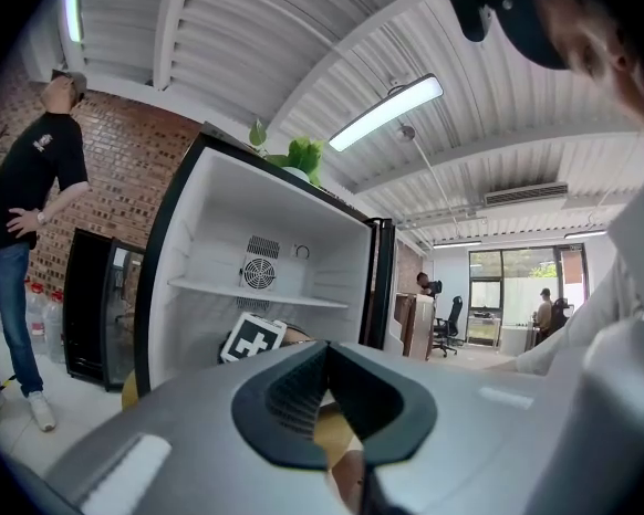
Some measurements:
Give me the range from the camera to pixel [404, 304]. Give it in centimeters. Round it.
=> Its depth is about 147 cm.
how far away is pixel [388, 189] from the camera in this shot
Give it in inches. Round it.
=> 117 in or so.
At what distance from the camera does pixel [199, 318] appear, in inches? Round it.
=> About 13 in from the camera.
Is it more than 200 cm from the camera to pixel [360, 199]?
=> yep
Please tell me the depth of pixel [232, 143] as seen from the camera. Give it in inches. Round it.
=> About 8 in.
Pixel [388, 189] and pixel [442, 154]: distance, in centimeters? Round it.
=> Estimated: 122 cm.
